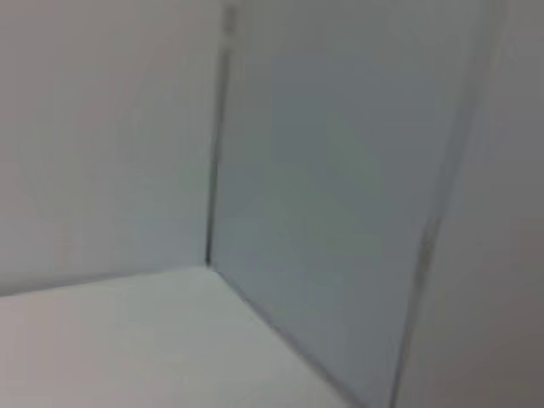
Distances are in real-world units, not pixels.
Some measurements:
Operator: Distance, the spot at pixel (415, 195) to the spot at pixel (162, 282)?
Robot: about 42.3 cm
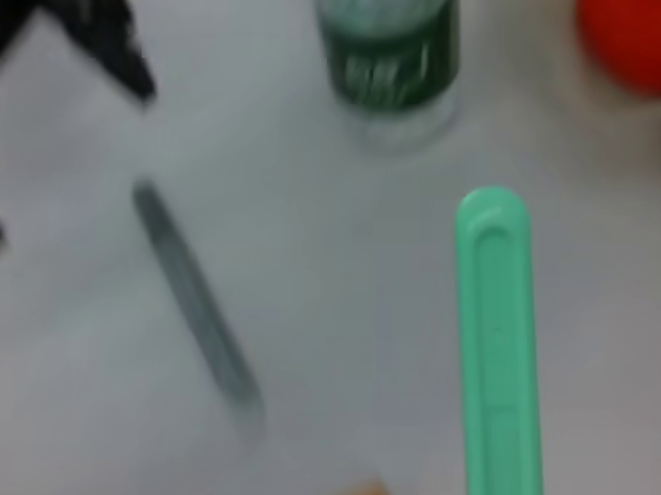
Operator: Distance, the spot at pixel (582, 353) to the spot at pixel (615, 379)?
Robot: about 1.5 cm
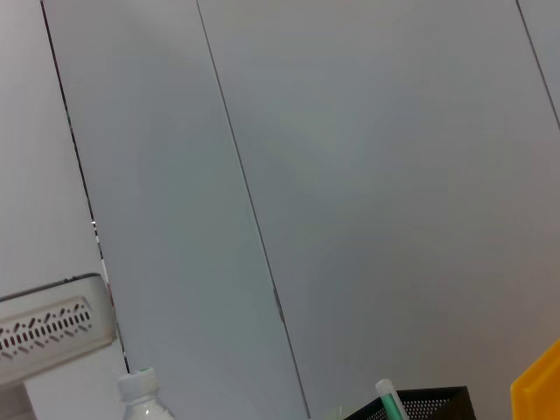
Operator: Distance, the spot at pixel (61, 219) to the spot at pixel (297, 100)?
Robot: about 53.8 cm
